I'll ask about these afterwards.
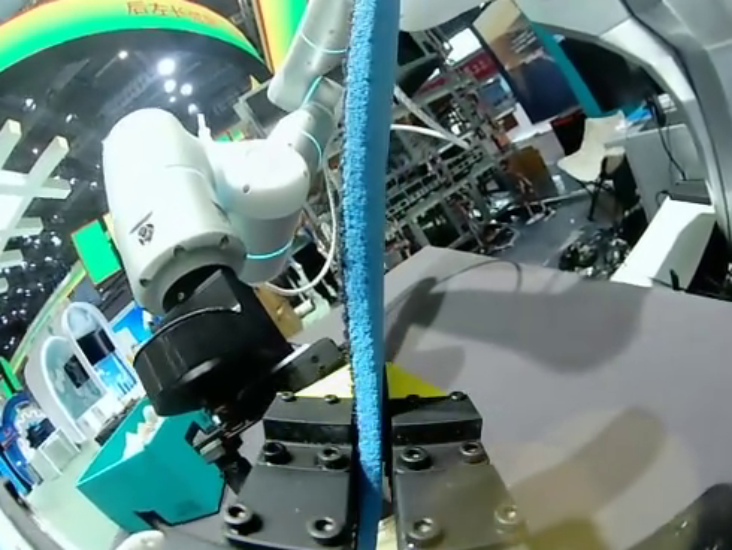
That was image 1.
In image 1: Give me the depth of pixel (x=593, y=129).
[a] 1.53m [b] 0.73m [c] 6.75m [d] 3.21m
[a] 1.53m
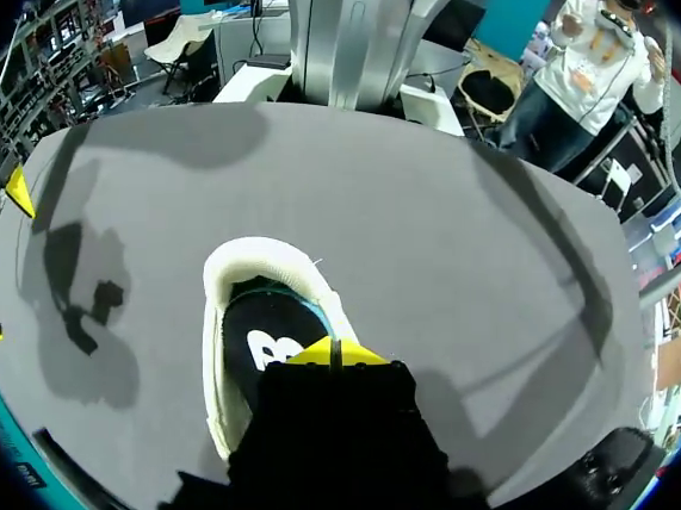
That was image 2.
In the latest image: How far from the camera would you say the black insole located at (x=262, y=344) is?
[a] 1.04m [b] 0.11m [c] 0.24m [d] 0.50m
[b] 0.11m
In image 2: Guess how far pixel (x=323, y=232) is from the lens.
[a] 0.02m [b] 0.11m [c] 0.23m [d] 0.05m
[c] 0.23m
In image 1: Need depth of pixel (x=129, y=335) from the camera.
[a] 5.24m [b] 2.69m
[a] 5.24m
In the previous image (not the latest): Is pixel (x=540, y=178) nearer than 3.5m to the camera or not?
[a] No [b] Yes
[b] Yes
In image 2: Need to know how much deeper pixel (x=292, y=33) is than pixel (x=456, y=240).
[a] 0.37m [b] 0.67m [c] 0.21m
[c] 0.21m
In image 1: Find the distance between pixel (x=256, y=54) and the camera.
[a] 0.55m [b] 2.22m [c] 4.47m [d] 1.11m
[c] 4.47m
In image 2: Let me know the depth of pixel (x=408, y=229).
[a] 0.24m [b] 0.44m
[a] 0.24m
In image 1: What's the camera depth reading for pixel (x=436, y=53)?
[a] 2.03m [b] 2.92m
[a] 2.03m
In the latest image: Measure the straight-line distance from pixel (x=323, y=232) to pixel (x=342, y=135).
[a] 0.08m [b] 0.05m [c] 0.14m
[c] 0.14m
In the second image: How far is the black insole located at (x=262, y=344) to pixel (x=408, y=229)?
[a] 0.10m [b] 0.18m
[b] 0.18m
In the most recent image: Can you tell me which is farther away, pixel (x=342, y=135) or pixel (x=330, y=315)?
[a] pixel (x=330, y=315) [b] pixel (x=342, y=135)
[b] pixel (x=342, y=135)
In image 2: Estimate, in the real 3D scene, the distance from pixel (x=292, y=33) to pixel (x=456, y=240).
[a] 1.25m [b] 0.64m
[b] 0.64m
